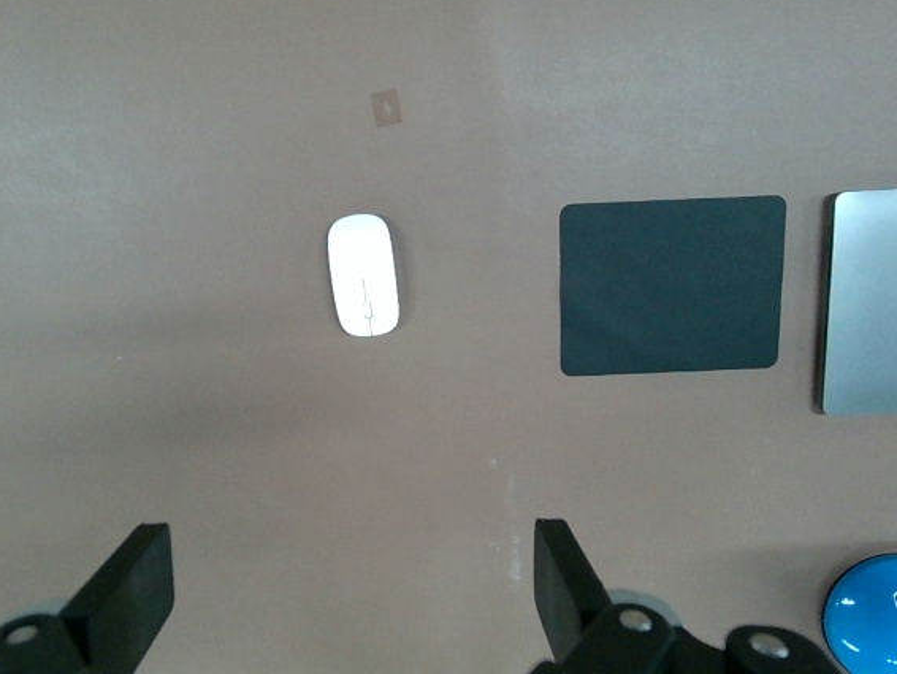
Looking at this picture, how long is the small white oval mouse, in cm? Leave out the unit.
11.1
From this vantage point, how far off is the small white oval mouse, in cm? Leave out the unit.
55.9
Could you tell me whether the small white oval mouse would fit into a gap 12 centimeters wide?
yes
